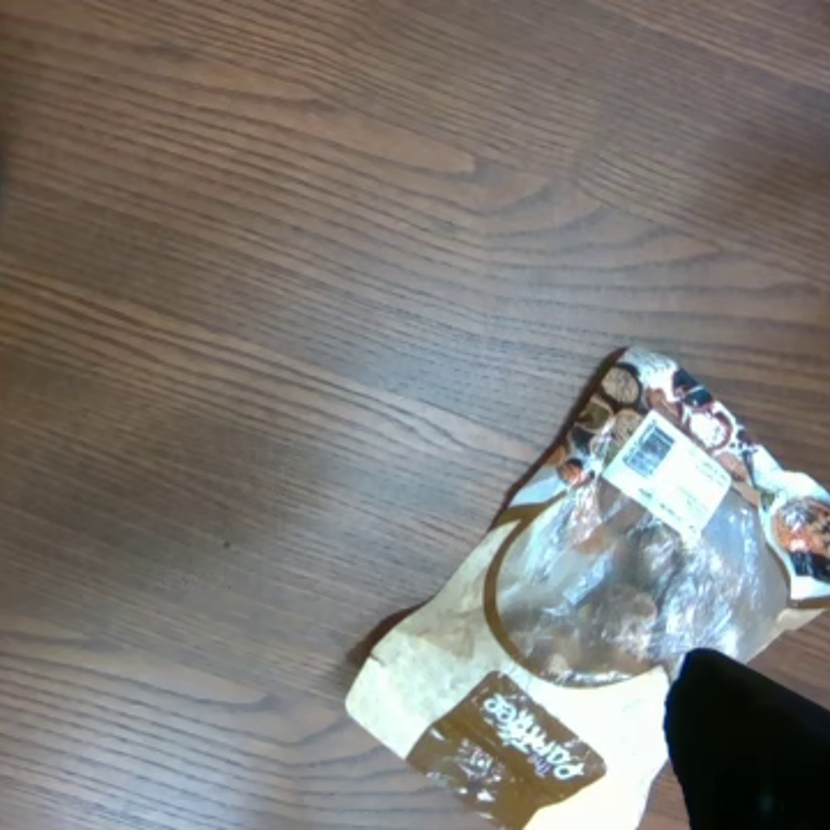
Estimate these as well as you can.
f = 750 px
- distance from fingertips to the tan snack pouch seen at x=630, y=575? (Unit: millimetres) Reply in plain English.
- The tan snack pouch seen at x=630, y=575 sits 297 mm from the gripper's fingertips.
